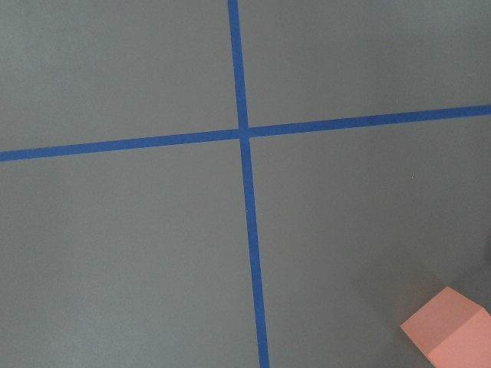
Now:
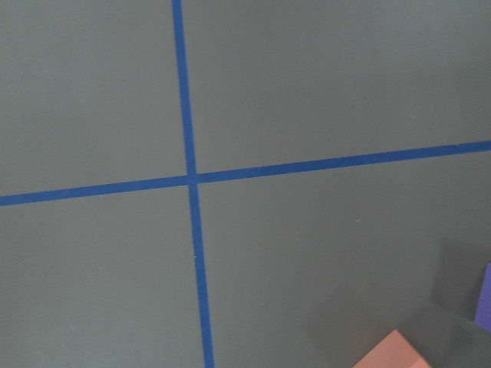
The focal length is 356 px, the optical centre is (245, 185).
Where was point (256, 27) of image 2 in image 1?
out of view
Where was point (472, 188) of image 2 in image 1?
out of view
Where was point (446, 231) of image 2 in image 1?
out of view
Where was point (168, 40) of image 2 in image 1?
out of view
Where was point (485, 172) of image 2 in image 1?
out of view
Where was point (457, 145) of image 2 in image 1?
out of view
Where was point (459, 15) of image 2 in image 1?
out of view
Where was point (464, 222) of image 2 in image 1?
out of view
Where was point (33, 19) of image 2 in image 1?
out of view
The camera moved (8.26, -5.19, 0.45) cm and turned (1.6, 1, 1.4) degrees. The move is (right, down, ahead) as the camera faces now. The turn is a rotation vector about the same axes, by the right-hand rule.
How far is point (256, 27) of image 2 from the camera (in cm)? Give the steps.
In image 1: out of view, so can't triangulate
Estimated depth ≈ 35.7 cm
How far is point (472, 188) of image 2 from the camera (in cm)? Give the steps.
In image 1: out of view, so can't triangulate
Estimated depth ≈ 35.2 cm
